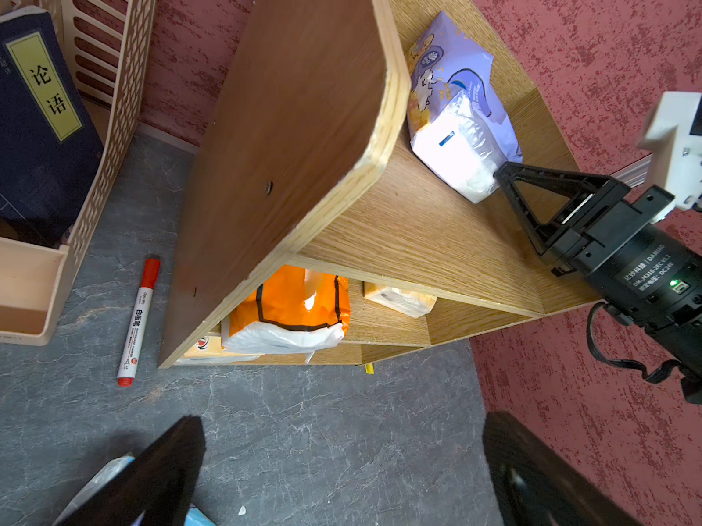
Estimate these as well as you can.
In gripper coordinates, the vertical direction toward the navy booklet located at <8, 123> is up.
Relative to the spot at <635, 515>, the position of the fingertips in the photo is higher.
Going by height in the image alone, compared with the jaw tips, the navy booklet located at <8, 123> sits higher.
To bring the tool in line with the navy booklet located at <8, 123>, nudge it left.
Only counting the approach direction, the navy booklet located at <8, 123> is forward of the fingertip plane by 22.6 centimeters.
